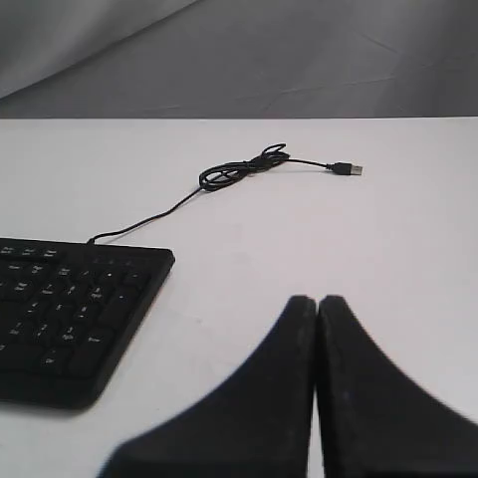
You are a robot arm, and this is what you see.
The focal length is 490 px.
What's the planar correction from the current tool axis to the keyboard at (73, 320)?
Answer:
Left by 6.4 in / down by 4.4 in
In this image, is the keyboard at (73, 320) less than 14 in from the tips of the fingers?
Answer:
Yes
